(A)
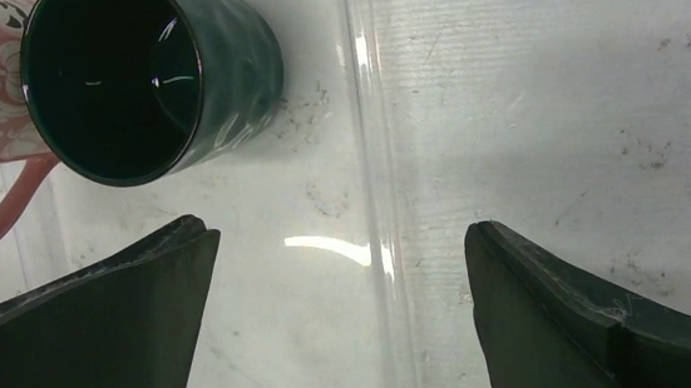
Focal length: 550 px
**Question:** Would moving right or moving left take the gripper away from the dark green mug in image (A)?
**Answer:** right

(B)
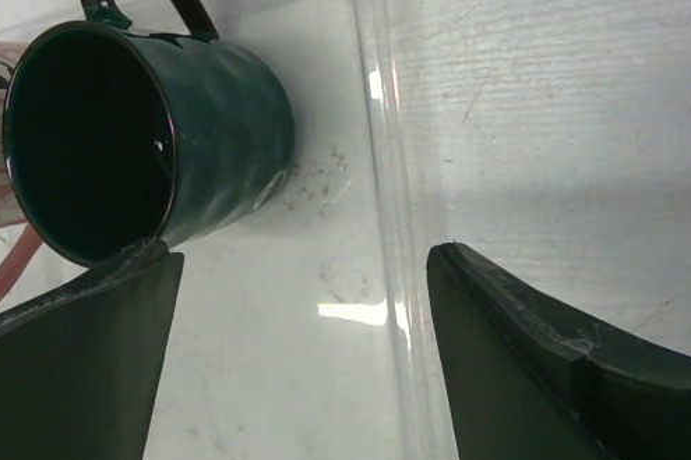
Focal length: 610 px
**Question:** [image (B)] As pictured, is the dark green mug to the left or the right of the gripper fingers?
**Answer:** left

